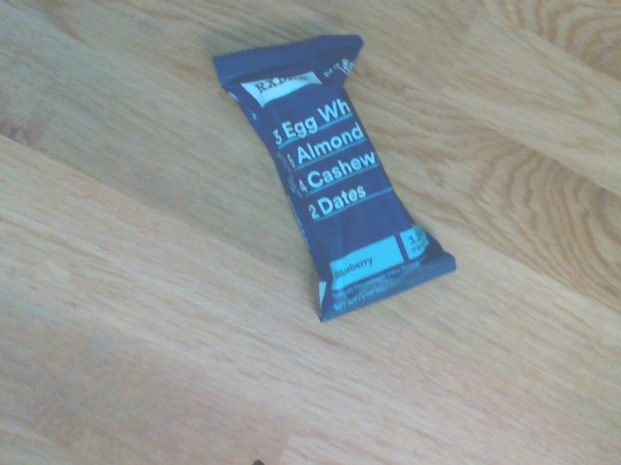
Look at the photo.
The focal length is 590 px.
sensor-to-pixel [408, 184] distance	11 inches
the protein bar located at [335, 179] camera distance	10 inches
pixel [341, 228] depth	10 inches
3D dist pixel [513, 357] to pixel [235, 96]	7 inches
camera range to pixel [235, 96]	10 inches
